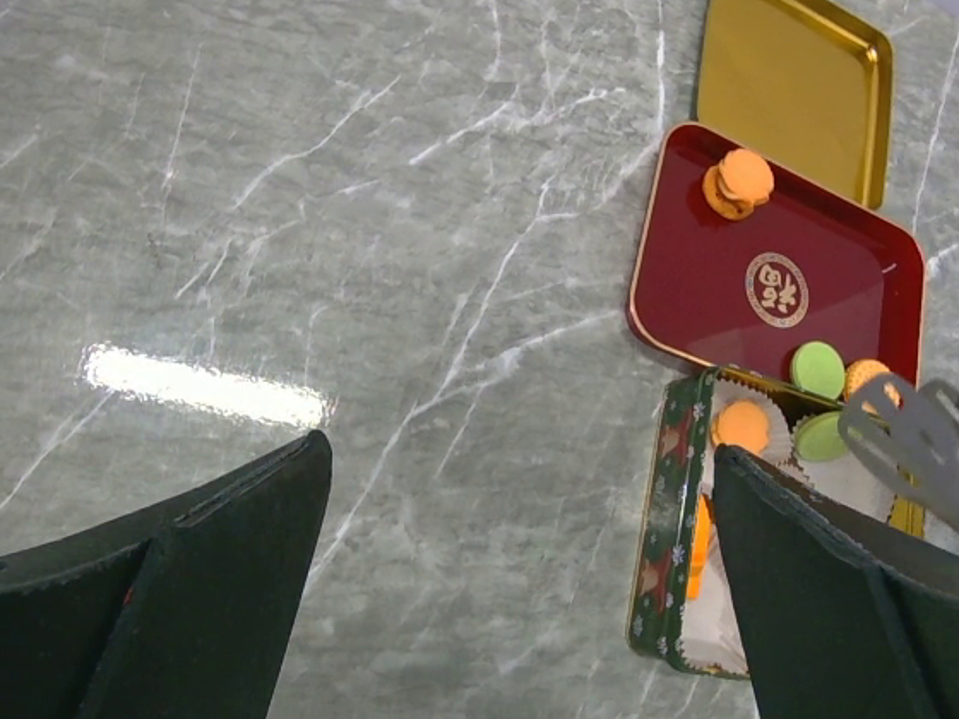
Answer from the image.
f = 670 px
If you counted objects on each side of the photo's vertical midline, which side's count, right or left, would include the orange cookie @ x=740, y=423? Right.
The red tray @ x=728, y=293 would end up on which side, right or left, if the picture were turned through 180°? Left.
